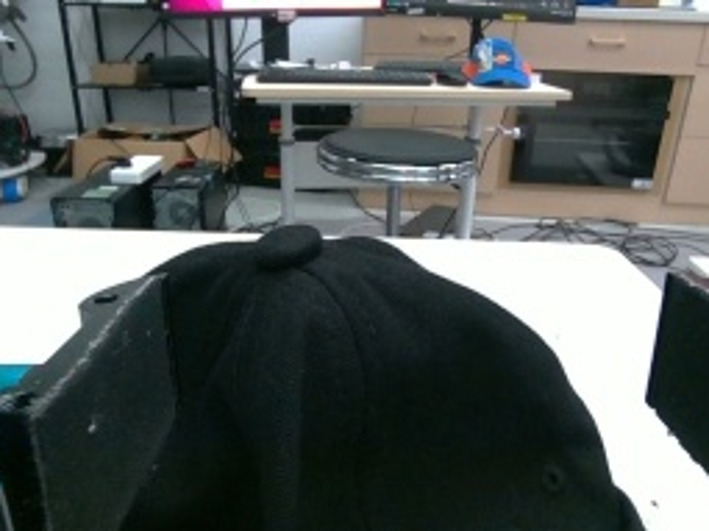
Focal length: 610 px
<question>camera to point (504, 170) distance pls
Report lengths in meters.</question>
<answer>2.70</answer>
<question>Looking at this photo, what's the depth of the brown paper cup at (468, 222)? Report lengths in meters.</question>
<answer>Can't see any brown paper cup.</answer>
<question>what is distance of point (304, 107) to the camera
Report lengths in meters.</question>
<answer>2.80</answer>
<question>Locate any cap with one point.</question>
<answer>(373, 421)</answer>
